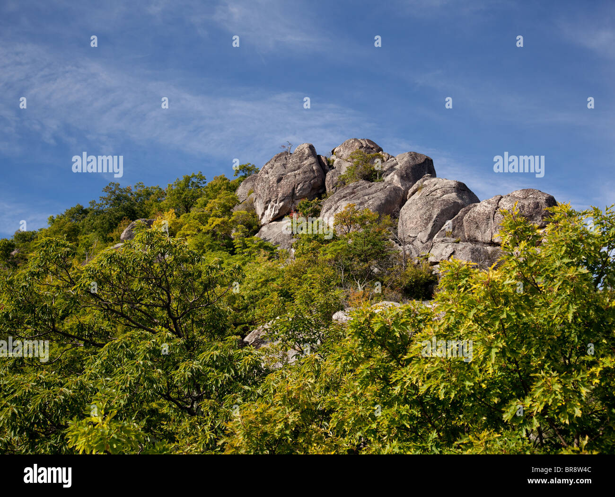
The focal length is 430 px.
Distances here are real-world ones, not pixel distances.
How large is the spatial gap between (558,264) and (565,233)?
54 centimetres

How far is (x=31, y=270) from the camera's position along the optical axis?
35.9 feet

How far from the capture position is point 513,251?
604cm

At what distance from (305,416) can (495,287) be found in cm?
369

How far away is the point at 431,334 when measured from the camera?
5.86m

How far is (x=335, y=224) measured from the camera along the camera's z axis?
35000 millimetres

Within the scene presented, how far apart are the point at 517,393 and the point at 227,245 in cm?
3791

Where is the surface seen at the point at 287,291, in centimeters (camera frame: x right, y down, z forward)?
(-104, 226, 2264)

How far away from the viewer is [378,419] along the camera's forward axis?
6.34m

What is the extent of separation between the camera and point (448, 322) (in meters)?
5.57

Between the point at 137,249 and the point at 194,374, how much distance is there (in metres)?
3.95

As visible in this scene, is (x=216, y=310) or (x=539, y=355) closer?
(x=539, y=355)

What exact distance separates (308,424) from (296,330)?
186 inches

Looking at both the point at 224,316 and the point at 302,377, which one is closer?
the point at 302,377

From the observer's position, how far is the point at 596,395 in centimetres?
516

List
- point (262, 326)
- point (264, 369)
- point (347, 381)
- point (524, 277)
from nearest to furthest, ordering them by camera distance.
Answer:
point (524, 277), point (347, 381), point (264, 369), point (262, 326)

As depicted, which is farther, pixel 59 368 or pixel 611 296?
pixel 59 368

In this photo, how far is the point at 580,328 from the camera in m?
5.29

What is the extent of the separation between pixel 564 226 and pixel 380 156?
4405 cm

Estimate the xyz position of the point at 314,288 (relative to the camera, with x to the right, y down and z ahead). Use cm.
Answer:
(28, 149, 1620)

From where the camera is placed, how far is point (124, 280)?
11.9 meters

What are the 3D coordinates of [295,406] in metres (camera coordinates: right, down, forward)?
(-0.19, 2.58, 7.01)

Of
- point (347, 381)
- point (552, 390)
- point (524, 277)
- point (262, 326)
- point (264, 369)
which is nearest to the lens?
point (552, 390)
